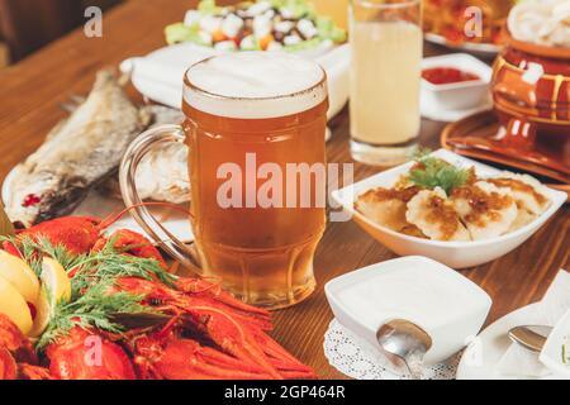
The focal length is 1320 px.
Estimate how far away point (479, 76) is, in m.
1.128
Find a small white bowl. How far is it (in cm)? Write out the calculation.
Position in the image: (421, 294)
Edges: (324, 290), (488, 313)
Apparent span = √((488 − 324)² + (313 − 290)²) = 166 px
True span ≈ 9.7 cm
Distance = focal length × true span ÷ apparent span = 1320 × 9.7 ÷ 166 = 77.1 cm
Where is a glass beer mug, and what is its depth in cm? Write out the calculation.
Position in the image: (247, 174)
Edges: (247, 52), (250, 303)
Apparent span = √((250 − 247)² + (303 − 52)²) = 251 px
True span ≈ 15.3 cm
Distance = focal length × true span ÷ apparent span = 1320 × 15.3 ÷ 251 = 80.5 cm
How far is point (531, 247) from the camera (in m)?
0.899
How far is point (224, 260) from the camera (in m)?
0.825
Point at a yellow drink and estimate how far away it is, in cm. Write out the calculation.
Position in the image: (385, 81)
Edges: (384, 144), (386, 22)
Apparent span = √((386 − 384)² + (144 − 22)²) = 122 px
True span ≈ 9.5 cm
Distance = focal length × true span ÷ apparent span = 1320 × 9.5 ÷ 122 = 102.8 cm
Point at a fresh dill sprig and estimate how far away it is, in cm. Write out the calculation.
Position in the image: (91, 311)
Edges: (38, 339), (143, 296)
Apparent span = √((143 − 38)² + (339 − 296)²) = 113 px
True span ≈ 6.3 cm
Distance = focal length × true span ÷ apparent span = 1320 × 6.3 ÷ 113 = 73.6 cm
